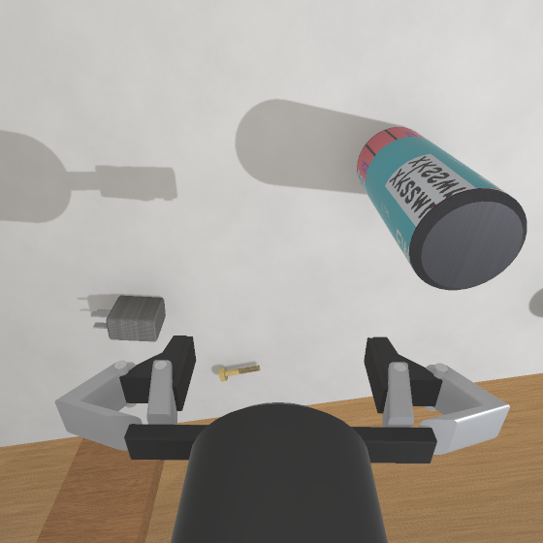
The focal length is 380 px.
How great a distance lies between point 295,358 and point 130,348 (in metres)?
0.167

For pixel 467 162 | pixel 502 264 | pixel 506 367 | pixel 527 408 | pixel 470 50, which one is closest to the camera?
pixel 502 264

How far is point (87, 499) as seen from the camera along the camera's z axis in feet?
3.921

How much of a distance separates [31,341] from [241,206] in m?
0.257

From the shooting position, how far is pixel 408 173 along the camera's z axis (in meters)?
0.205

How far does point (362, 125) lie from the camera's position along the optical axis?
0.903 feet

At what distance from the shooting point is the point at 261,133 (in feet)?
0.910

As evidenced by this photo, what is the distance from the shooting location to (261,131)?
0.277m

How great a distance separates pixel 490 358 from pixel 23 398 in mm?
502

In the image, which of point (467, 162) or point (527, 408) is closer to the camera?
point (467, 162)

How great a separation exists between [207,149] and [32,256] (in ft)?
0.595

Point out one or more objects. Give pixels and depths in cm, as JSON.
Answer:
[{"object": "plug", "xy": [133, 318], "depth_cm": 32.3}, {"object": "bolt", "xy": [227, 373], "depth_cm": 39.4}, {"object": "can", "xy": [440, 210], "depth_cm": 16.8}]

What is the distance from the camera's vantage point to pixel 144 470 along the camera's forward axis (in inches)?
48.87

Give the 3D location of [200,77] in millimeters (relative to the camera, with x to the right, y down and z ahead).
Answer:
(-48, -130, 258)

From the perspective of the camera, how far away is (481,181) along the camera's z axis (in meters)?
0.174

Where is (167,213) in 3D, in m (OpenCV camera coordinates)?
(-0.084, -0.046, 0.310)

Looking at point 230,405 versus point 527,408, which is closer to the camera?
point 230,405

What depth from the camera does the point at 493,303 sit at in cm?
36.1
